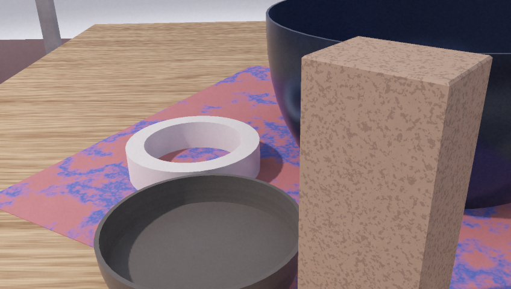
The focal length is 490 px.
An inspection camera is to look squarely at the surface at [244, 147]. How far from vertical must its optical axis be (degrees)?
About 0 degrees
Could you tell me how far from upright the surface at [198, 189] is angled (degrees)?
About 7 degrees
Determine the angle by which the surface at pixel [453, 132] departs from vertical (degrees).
About 0 degrees
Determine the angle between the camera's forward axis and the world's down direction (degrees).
About 65 degrees
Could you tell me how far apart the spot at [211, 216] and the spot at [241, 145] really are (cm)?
About 7.3 centimeters
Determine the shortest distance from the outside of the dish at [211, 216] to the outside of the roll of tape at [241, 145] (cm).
About 0.6 centimeters
